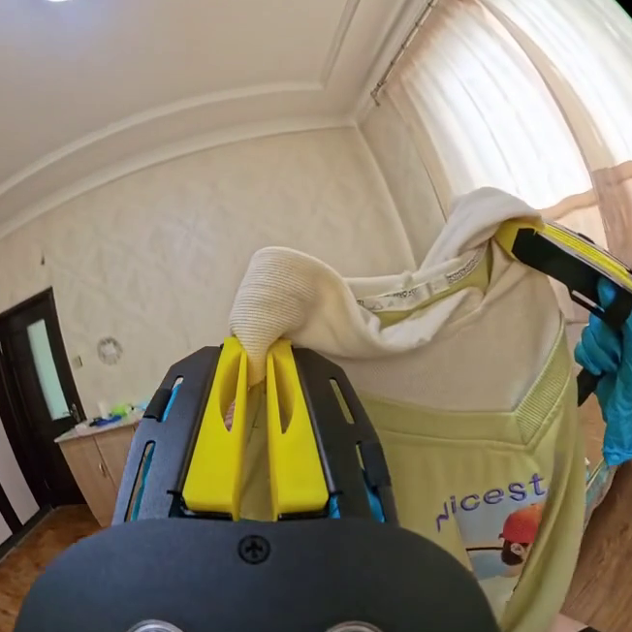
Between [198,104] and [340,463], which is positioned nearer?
[340,463]

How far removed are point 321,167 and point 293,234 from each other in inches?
35.93

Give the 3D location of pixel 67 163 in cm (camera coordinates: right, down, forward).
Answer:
(-231.2, -159.0, 168.5)

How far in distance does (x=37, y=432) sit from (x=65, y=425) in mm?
487

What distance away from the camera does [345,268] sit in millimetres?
2785

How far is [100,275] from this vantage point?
211.3 cm

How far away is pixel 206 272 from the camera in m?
2.410

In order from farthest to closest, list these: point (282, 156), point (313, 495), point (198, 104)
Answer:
point (282, 156) > point (198, 104) > point (313, 495)

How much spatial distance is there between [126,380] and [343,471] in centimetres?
281.6

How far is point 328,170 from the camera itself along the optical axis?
286.6cm

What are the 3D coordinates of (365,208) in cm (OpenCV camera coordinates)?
(58.2, -119.2, 294.7)

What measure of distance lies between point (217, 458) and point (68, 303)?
122.79 inches

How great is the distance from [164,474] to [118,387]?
2.847 m

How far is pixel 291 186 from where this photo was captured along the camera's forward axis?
271.8 cm

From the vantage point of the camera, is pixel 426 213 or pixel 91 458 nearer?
pixel 91 458

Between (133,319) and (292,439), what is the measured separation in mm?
2722

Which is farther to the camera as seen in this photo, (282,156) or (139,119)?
(282,156)

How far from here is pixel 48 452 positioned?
1.806 metres

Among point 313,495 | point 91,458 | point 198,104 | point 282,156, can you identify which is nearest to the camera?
point 313,495

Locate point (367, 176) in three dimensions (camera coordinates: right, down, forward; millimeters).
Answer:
(651, -1628, 3007)

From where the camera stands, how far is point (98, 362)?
6.796 feet

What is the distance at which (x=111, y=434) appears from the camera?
5.596 feet

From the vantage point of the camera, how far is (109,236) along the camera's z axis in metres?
2.149
